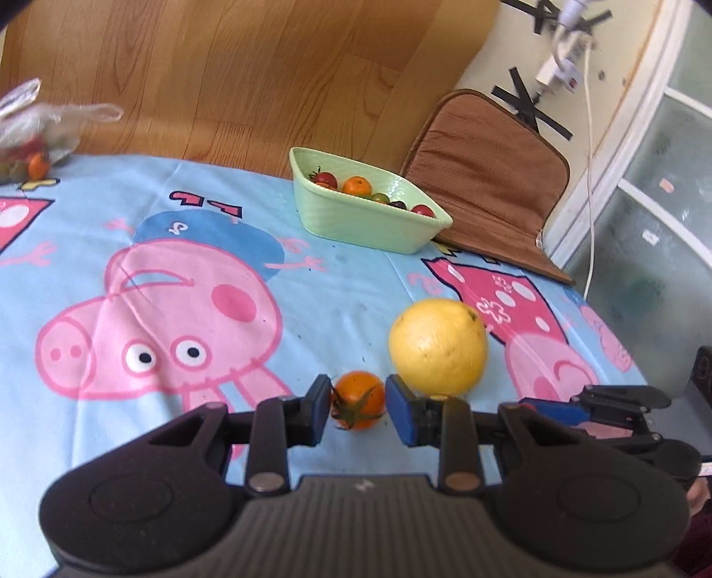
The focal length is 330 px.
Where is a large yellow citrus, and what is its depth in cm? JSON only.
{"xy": [438, 338], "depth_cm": 18.8}
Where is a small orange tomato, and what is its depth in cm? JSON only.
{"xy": [357, 185], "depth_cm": 41.3}
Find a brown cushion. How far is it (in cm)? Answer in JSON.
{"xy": [483, 165], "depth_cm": 52.4}
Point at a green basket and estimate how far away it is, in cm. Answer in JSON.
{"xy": [334, 215], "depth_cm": 30.1}
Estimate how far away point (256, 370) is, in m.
0.18
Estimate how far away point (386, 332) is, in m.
0.25
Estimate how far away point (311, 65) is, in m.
0.36
